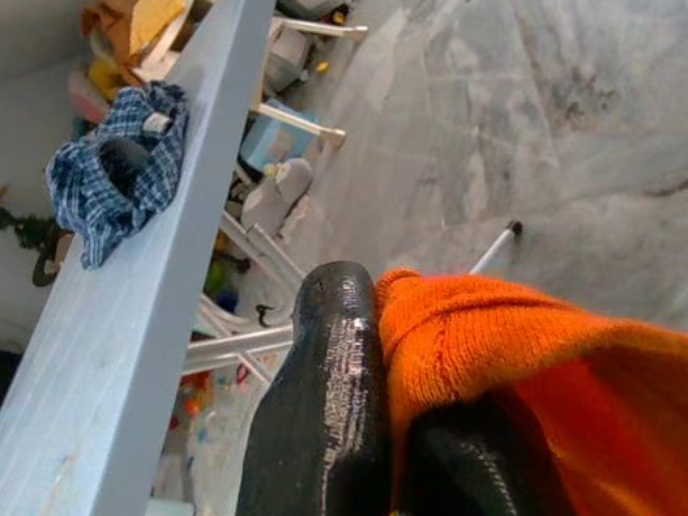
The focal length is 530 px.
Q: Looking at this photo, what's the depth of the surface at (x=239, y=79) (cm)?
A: About 60.1 centimetres
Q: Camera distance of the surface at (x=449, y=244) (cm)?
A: About 121.8 centimetres
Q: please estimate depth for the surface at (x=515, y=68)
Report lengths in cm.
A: About 127.2 centimetres
